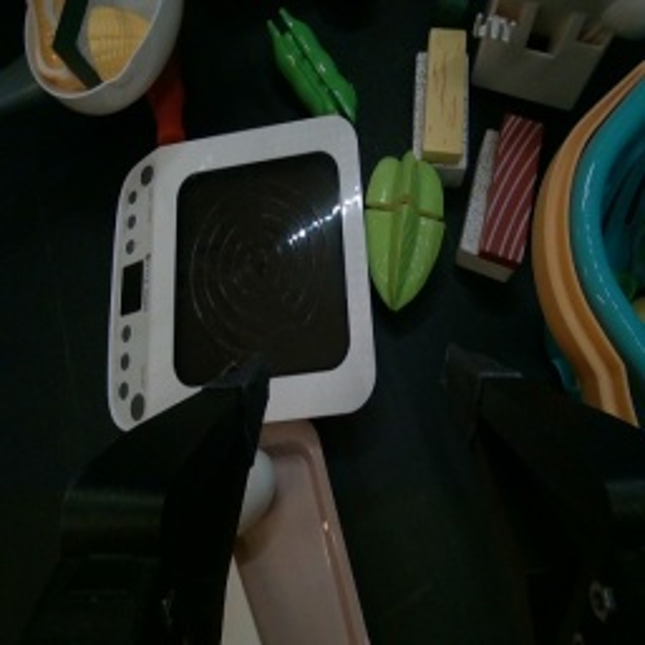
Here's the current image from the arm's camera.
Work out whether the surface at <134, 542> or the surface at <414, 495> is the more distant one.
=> The surface at <414, 495>.
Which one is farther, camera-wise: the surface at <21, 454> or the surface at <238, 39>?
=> The surface at <238, 39>.
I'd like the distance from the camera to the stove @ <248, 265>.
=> Approx. 0.276 meters.
